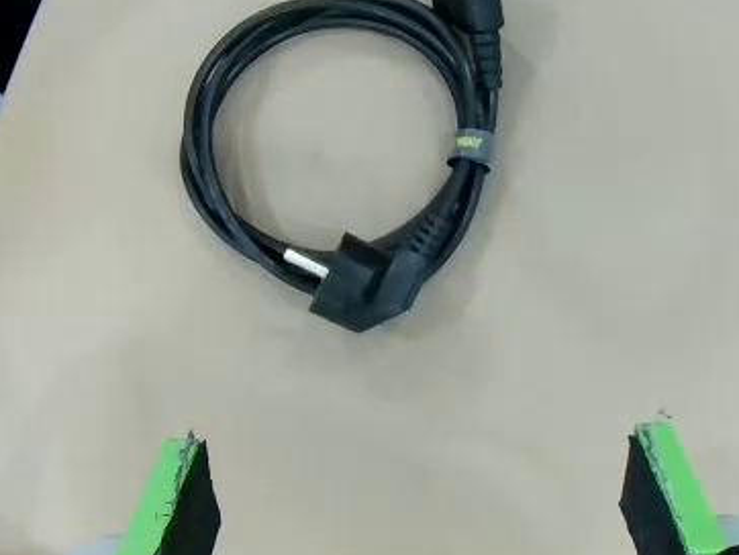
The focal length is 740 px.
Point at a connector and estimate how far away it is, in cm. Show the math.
Position in the image: (370, 286)
Endpoints: (327, 263), (411, 305)
Size in pixels = sqrt((411 - 327)^2 + (305 - 263)^2) = 94 px
Actual size: about 3.9 cm
Distance = focal length * actual size / size in pixels = 740 * 3.9 / 94 = 30.7 cm
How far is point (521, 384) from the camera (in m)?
0.311
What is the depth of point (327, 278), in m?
0.298
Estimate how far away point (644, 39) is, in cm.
32.3
